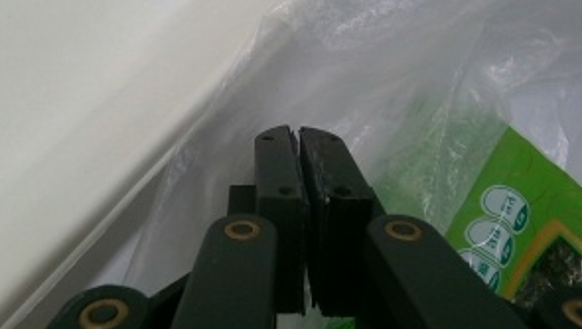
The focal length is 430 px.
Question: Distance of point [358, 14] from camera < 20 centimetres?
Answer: Yes.

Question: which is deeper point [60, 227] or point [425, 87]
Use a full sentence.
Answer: When point [60, 227] and point [425, 87] are compared by camera distance, the farther is point [425, 87].

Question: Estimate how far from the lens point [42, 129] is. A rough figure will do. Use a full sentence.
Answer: In camera coordinates, point [42, 129] has a depth of 9 centimetres.

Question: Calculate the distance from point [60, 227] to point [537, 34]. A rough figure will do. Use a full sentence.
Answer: The distance separating point [60, 227] and point [537, 34] is roughly 15 centimetres.

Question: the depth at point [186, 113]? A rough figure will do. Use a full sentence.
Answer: Point [186, 113] lies at roughly 10 centimetres from the camera.

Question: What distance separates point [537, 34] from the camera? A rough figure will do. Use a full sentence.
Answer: In camera coordinates, point [537, 34] has a depth of 14 centimetres.

